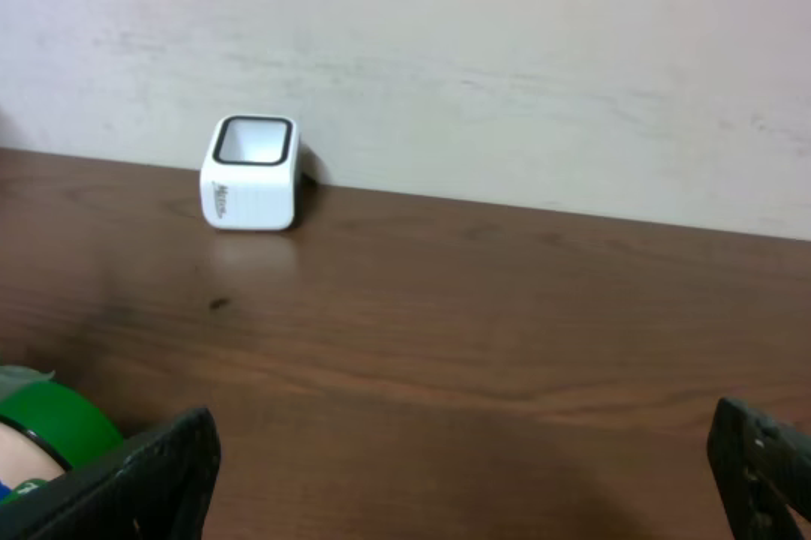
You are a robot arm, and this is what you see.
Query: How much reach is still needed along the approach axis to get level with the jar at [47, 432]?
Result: 8.4 centimetres.
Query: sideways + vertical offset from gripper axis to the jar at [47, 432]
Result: Left by 17.4 centimetres, down by 7.8 centimetres.
